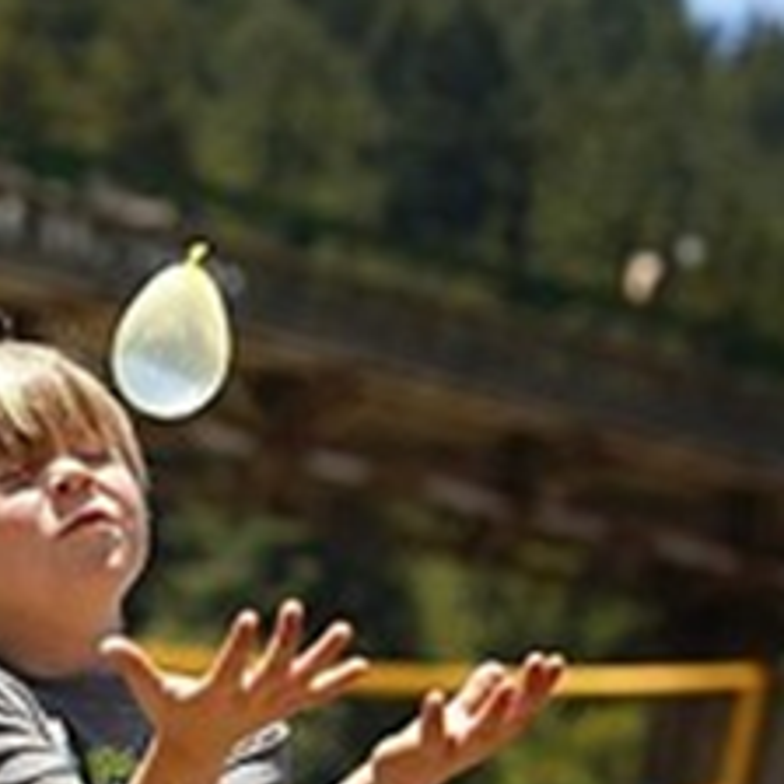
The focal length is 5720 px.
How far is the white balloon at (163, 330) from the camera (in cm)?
462.0
